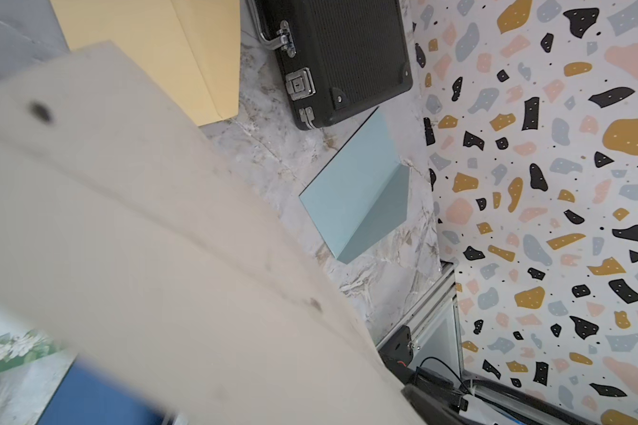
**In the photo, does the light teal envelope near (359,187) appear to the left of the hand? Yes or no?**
no

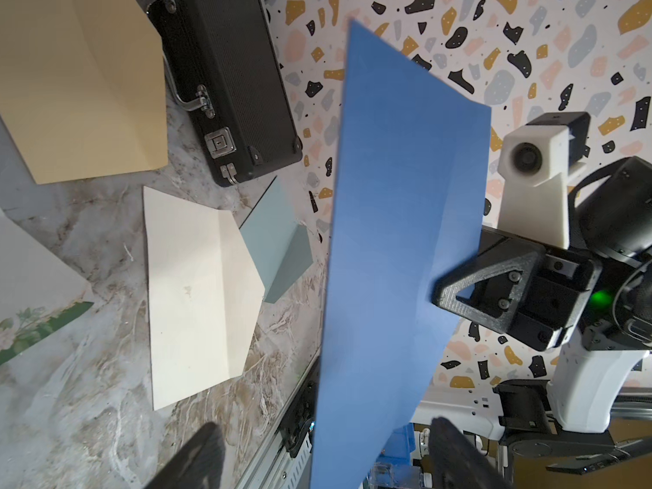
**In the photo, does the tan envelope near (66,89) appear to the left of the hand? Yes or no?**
yes

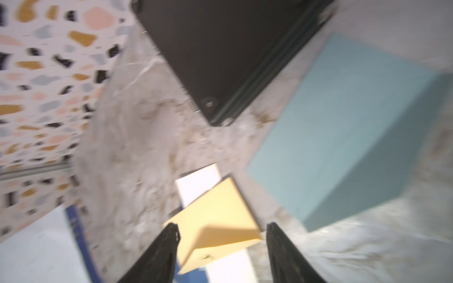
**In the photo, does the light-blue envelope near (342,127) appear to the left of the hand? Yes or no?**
no

